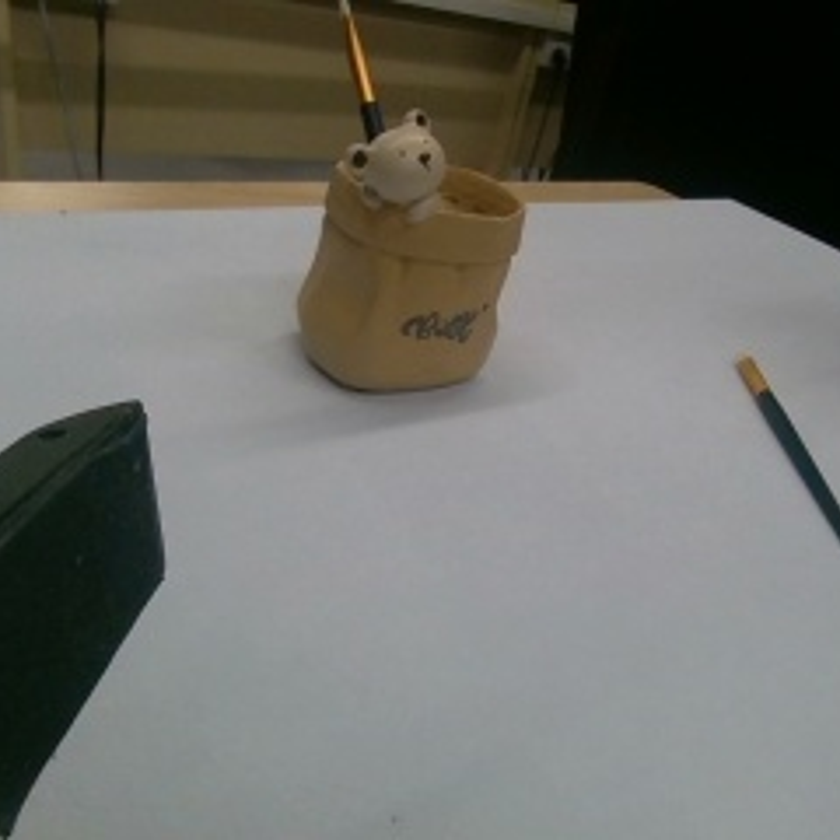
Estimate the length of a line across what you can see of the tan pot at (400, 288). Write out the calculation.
Real size ≈ 7.3 cm
Opposite edges: (317, 254), (496, 302)
Size in the image = √((496 - 317)² + (302 - 254)²) = 185 px
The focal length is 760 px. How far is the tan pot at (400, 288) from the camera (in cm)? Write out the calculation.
Depth = focal length · real size / size in the image = 760 · 7.3 / 185 = 30.0 cm
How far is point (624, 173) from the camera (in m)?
1.599
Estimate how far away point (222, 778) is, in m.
0.164
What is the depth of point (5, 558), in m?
0.063
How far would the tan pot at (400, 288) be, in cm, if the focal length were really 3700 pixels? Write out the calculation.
Depth = focal length · real size / size in the image = 3700 · 7.3 / 185 = 146.0 cm
